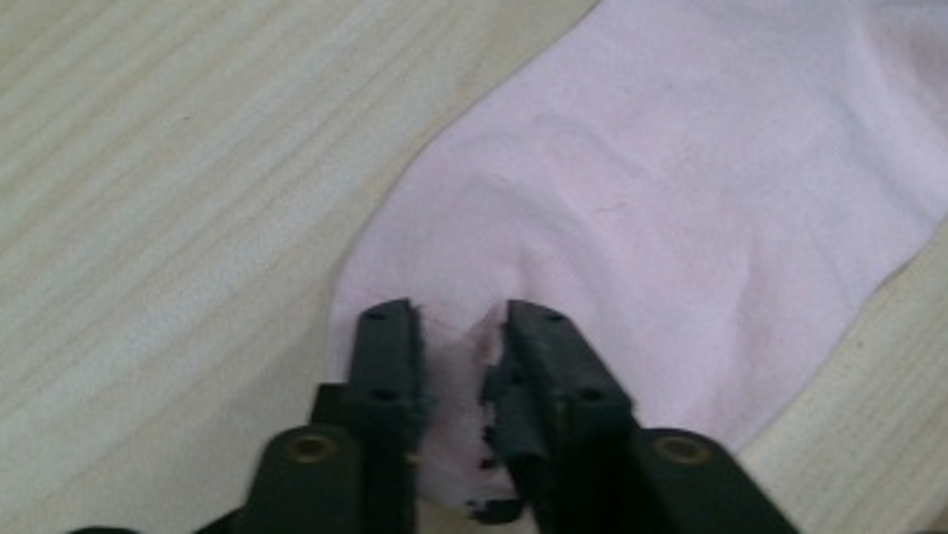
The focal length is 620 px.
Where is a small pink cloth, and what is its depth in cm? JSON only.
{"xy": [723, 158], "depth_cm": 11.0}
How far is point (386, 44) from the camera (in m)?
0.130
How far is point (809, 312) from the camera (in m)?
0.103
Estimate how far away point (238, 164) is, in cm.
12.4
